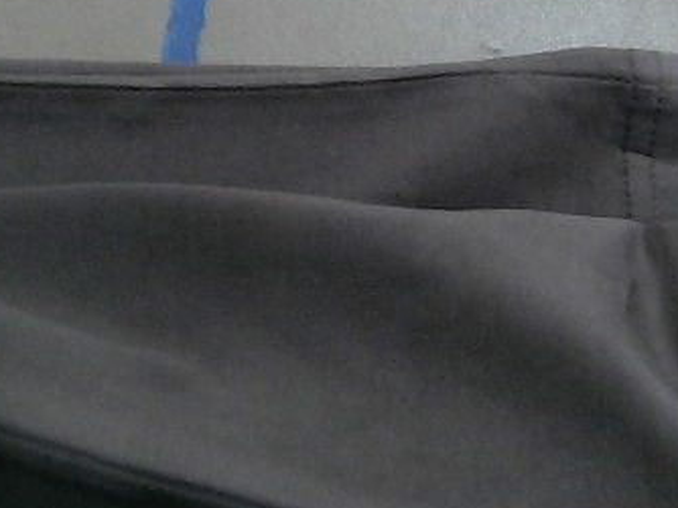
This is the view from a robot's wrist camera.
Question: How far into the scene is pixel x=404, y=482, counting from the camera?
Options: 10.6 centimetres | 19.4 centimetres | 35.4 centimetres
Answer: 19.4 centimetres

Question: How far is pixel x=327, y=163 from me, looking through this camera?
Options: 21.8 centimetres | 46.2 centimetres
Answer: 21.8 centimetres

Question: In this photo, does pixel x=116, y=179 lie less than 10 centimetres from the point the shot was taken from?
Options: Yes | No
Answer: No

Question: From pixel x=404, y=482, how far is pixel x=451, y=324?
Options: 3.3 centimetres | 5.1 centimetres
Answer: 3.3 centimetres

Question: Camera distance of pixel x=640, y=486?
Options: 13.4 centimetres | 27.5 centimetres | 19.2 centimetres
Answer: 19.2 centimetres

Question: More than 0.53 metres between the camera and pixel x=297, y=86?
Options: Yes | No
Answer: No

